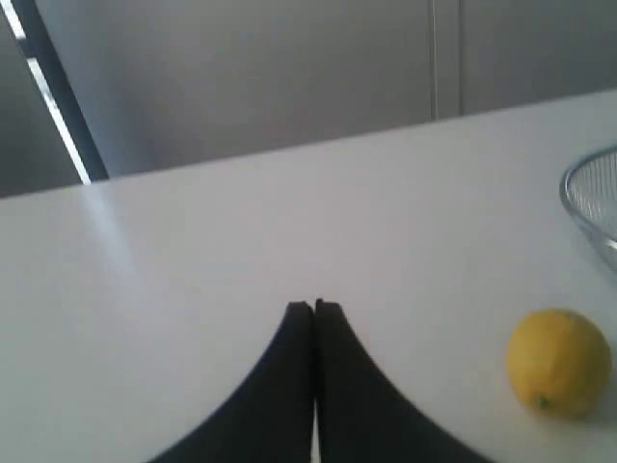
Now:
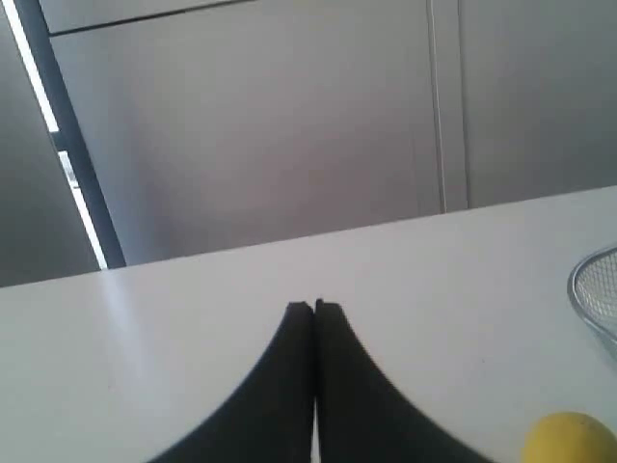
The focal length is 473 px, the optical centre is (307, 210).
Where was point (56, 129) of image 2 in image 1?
[22, 36]
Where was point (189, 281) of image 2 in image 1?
[176, 195]
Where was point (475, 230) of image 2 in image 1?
[468, 136]
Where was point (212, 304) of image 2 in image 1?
[200, 217]
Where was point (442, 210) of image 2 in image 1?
[434, 119]
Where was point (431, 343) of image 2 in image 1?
[419, 249]
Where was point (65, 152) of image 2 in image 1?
[34, 61]
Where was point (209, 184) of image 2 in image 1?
[192, 96]
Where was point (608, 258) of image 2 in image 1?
[603, 159]
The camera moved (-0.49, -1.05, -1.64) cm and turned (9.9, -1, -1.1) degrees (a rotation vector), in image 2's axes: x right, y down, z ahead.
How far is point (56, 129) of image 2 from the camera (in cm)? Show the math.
In image 1: (22, 36)
Lens distortion: small
Corrected for the turn = (22, 36) rotated by (-9.9, 1, 1.1) degrees = (49, 120)
Parallax in y = 120 - 129 = -9 px, too small to triangulate
Estimated depth ~ 94.2 cm
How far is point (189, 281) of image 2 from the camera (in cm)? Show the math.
In image 1: (176, 195)
Lens distortion: small
Corrected for the turn = (176, 195) rotated by (-9.9, 1, 1.1) degrees = (183, 275)
Parallax in x = 183 - 189 = -6 px, too small to triangulate
Estimated depth ~ 70.7 cm
